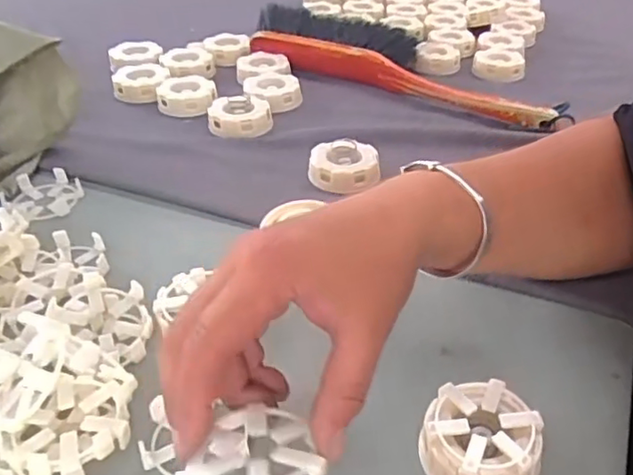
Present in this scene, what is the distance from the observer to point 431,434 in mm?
307

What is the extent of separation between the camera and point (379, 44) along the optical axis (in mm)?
671

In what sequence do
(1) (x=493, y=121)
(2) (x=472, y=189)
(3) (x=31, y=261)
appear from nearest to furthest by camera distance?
(2) (x=472, y=189) < (3) (x=31, y=261) < (1) (x=493, y=121)

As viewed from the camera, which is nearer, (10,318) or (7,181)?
(10,318)

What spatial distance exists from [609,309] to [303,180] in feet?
0.889

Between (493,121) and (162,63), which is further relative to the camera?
(162,63)

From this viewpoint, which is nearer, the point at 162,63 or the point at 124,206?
the point at 124,206

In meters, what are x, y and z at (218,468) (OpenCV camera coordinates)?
(-0.040, 0.095, 0.253)

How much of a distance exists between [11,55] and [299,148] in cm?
25.9

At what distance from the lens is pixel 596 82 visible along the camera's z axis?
0.691 meters

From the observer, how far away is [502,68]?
2.265 ft

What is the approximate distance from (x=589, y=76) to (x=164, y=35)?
0.916 m

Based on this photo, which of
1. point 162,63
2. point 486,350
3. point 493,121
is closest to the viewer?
point 486,350

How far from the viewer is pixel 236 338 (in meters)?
0.257

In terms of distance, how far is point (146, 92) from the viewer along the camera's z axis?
649 mm

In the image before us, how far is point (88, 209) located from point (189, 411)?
0.308 metres

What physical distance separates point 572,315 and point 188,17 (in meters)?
1.146

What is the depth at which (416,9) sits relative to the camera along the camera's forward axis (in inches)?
33.29

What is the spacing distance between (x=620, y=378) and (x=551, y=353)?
43mm

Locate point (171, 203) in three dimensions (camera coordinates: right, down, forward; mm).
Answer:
(-119, -29, 510)

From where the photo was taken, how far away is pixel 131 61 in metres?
0.688

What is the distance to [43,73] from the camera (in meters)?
0.575

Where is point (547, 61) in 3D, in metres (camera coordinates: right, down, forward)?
(0.300, -0.229, 0.755)
